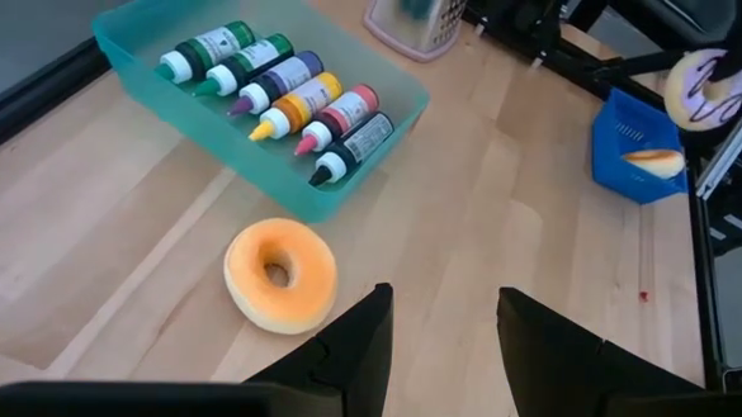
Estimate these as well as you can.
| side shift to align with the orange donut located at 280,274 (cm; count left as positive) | 11.5 |
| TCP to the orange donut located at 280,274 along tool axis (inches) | 8.3 |
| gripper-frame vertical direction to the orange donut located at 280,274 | down |
